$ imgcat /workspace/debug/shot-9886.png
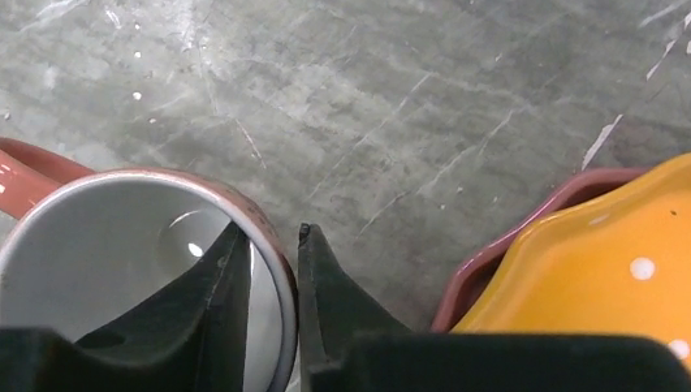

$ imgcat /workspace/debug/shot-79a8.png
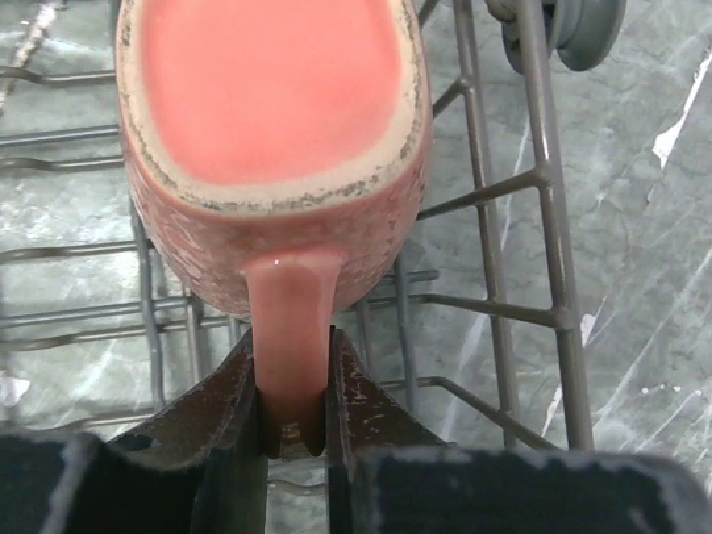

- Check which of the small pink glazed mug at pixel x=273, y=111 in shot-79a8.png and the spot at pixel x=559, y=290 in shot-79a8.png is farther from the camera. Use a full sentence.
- In terms of distance to the camera, between the small pink glazed mug at pixel x=273, y=111 in shot-79a8.png and the spot at pixel x=559, y=290 in shot-79a8.png the larger belongs to the spot at pixel x=559, y=290 in shot-79a8.png.
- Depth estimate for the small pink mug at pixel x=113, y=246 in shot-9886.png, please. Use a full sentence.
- Looking through the camera, the small pink mug at pixel x=113, y=246 in shot-9886.png is about 14.6 centimeters away.
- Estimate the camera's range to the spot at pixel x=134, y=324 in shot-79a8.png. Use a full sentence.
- Along the camera's viewing axis, the spot at pixel x=134, y=324 in shot-79a8.png is 19.1 centimeters out.
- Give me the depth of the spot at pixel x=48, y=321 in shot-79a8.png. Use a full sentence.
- The camera sees the spot at pixel x=48, y=321 in shot-79a8.png at a depth of 18.2 centimeters.
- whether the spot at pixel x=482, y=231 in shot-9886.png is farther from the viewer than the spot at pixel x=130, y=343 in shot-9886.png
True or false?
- true
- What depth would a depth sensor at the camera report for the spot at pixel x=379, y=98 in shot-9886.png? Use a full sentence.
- From the lens, the spot at pixel x=379, y=98 in shot-9886.png is about 21.0 centimeters away.
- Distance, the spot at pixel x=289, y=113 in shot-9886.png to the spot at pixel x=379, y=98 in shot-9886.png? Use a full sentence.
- The direct distance between the spot at pixel x=289, y=113 in shot-9886.png and the spot at pixel x=379, y=98 in shot-9886.png works out to 3.4 centimeters.
